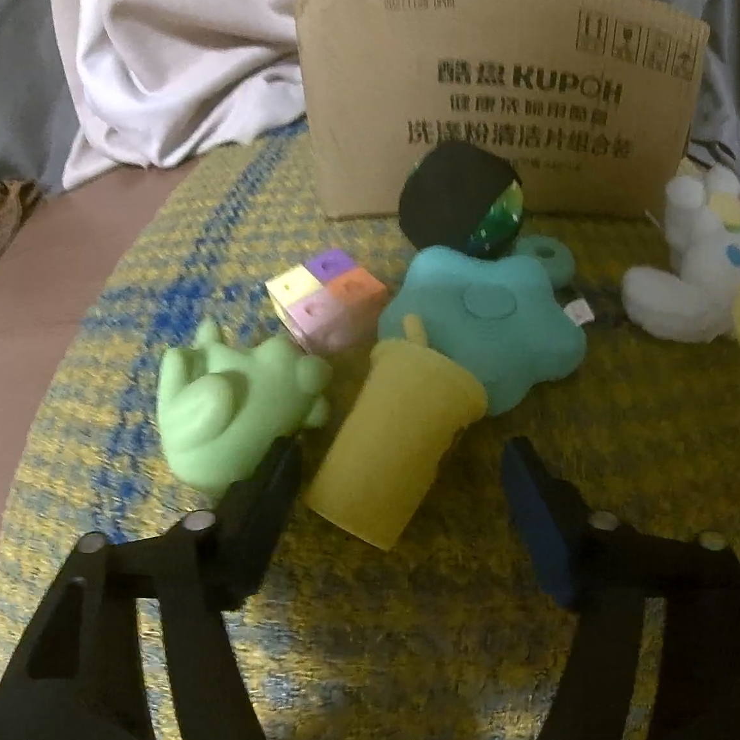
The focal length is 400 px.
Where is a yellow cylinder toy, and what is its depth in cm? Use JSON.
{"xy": [417, 397], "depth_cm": 11.2}
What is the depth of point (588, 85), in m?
0.162
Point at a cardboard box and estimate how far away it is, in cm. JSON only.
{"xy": [571, 77], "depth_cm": 15.9}
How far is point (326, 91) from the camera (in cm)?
16.7
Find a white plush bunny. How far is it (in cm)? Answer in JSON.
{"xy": [714, 240], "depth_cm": 13.7}
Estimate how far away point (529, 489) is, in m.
0.092
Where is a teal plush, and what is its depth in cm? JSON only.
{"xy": [496, 319], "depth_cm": 14.4}
